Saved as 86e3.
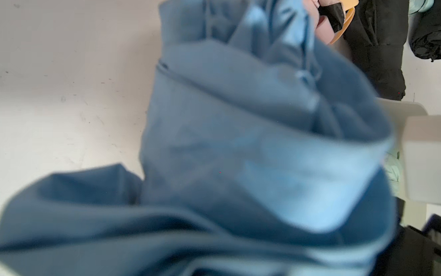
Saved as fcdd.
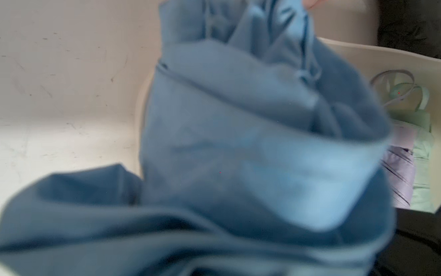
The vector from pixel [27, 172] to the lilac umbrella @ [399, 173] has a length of 13 inches.
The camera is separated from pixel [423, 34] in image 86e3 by 15 inches.
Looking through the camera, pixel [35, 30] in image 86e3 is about 6 inches away.
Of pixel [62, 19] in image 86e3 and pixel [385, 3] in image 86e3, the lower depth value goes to pixel [62, 19] in image 86e3.
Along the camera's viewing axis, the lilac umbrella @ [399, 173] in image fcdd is 9 inches out.
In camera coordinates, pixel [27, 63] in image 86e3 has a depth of 6 inches.
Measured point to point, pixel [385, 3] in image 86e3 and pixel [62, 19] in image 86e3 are 14 inches apart.
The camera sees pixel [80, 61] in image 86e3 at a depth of 7 inches.
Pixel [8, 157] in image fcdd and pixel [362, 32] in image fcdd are 14 inches apart.
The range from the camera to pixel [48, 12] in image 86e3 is 7 inches.
